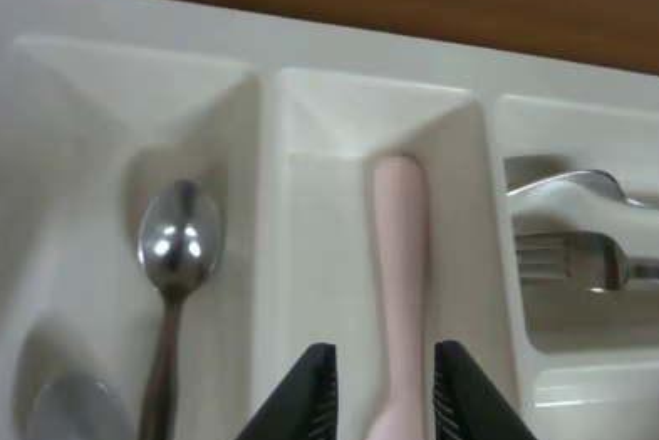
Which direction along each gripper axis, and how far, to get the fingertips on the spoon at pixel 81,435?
Left by 8.6 centimeters / down by 6.0 centimeters / forward by 3.3 centimeters
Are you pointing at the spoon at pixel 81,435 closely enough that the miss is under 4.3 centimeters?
No
